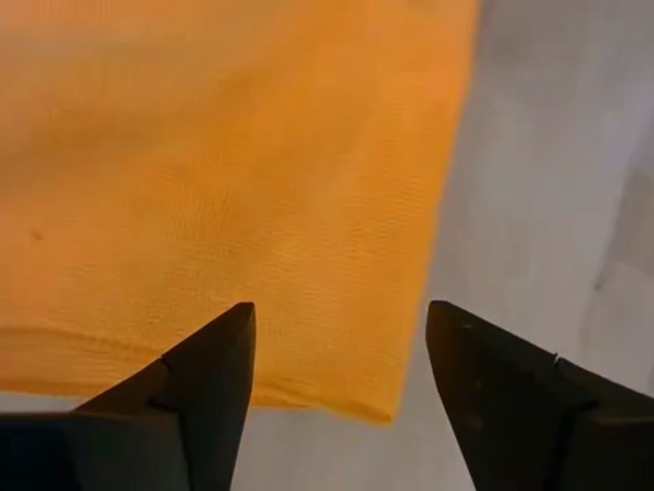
**Question:** As seen in the photo, which lies farther from the camera: the spot at [510, 239] or the spot at [338, 442]?
**Answer:** The spot at [510, 239].

**Question:** What's the distance from my viewpoint to the spot at [405, 191]?
**Answer:** 17.2 centimetres.

**Question:** Find the depth of the spot at [617, 269].
**Answer:** 21.3 centimetres.

**Question:** Tell me the distance from the camera to the spot at [316, 247].
**Answer:** 16.1 centimetres.

